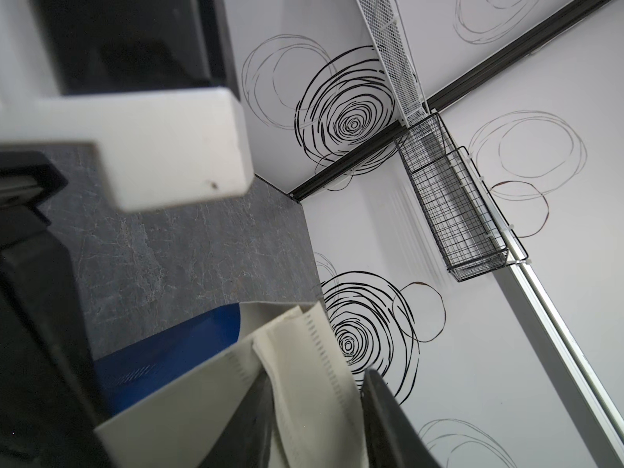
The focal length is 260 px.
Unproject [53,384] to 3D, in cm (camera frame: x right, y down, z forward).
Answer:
(-7.1, 3.9, 7.4)

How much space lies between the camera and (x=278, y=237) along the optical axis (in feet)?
1.980

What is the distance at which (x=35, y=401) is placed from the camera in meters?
0.070

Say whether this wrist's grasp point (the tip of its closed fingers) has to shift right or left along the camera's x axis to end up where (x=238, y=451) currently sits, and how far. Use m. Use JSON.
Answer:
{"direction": "left", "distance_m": 0.020}

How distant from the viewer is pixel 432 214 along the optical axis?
0.589m

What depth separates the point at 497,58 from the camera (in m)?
0.589

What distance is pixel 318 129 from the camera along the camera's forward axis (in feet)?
2.145

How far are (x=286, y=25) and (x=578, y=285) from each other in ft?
2.194

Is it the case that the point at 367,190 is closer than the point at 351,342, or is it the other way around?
the point at 351,342

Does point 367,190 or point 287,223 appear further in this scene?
point 367,190

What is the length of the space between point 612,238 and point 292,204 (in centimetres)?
65.4

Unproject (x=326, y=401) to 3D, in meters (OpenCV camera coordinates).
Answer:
(0.005, 0.055, 0.093)

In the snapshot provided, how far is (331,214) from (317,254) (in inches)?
4.62

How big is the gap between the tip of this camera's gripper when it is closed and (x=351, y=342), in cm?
59.2

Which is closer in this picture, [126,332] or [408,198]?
[126,332]

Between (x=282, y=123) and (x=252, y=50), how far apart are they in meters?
0.159

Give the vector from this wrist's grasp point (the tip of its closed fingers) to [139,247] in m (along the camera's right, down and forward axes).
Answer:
(-0.216, -0.035, 0.235)

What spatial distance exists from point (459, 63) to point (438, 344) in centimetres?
59.2

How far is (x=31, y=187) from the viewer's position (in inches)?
3.81

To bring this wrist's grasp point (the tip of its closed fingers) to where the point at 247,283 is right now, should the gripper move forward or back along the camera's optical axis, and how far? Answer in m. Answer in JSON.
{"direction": "forward", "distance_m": 0.367}

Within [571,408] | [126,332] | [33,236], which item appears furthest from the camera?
[571,408]

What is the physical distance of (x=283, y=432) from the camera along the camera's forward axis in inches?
3.43

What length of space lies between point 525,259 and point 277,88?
1.861 feet

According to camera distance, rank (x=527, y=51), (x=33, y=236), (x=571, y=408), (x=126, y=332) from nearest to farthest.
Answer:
1. (x=33, y=236)
2. (x=126, y=332)
3. (x=571, y=408)
4. (x=527, y=51)

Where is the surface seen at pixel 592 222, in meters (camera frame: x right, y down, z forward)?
(0.514, -0.019, 0.463)

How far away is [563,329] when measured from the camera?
0.422 m

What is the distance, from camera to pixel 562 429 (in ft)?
1.395
